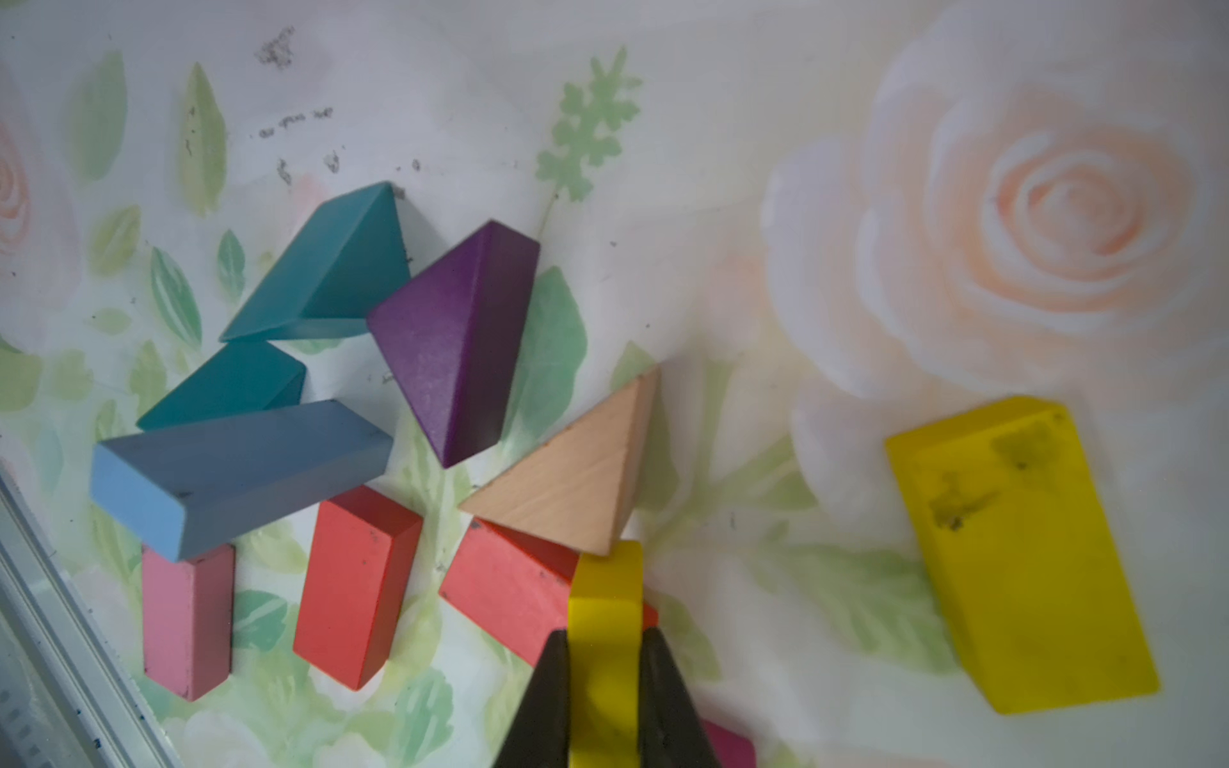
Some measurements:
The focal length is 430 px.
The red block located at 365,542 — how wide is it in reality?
~32 mm.
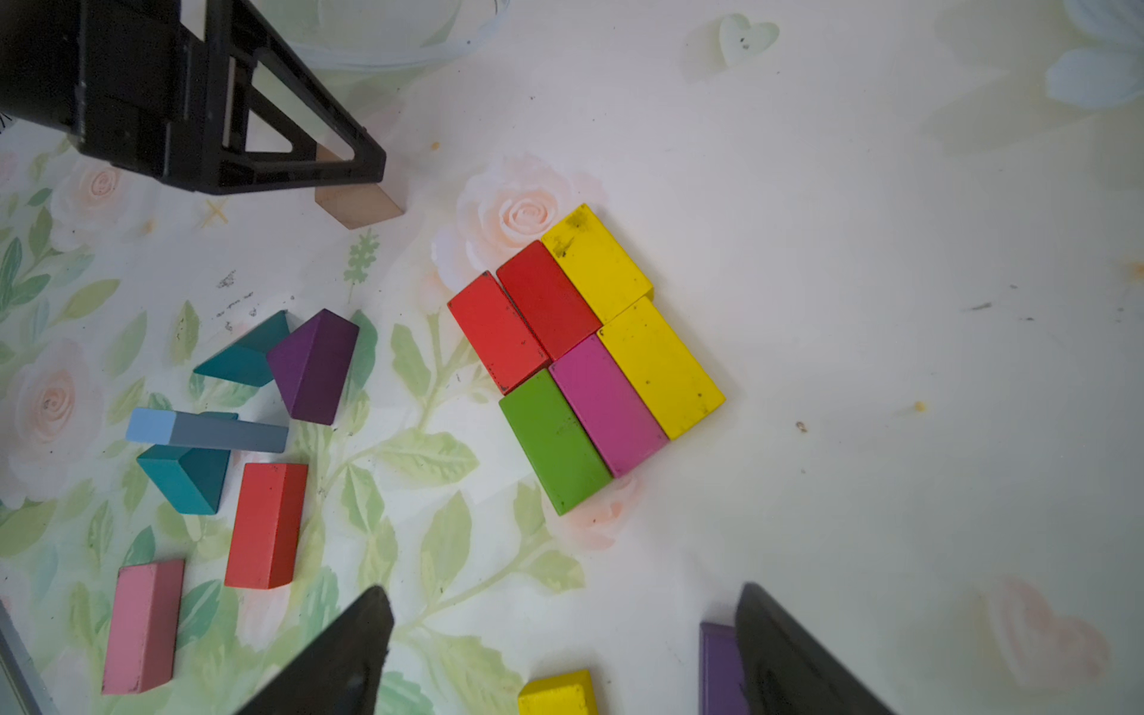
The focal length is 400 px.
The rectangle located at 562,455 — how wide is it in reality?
~29 mm.
